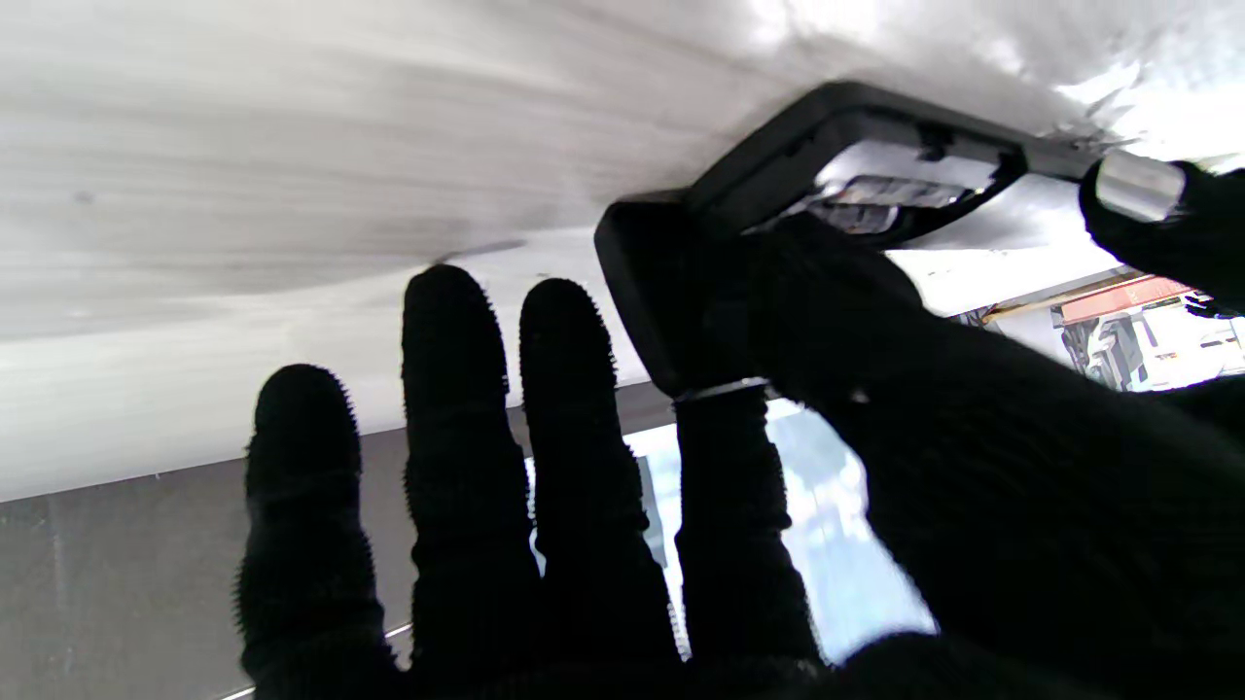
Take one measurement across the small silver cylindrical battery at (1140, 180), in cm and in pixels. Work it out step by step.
Actual size ~ 1.2 cm
Edges: (1132, 219), (1146, 156)
Size in the image = sqrt((1146 - 1132)**2 + (219 - 156)**2) = 65 px
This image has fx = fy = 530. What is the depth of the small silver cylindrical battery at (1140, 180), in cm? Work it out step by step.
Depth = focal length * actual size / size in the image = 530 * 1.2 / 65 = 9.8 cm
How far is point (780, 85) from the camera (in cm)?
7.0
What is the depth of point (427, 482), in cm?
8.6
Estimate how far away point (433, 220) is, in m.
0.083
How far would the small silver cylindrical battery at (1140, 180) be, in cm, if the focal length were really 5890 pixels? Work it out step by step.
Depth = focal length * actual size / size in the image = 5890 * 1.2 / 65 = 108.7 cm
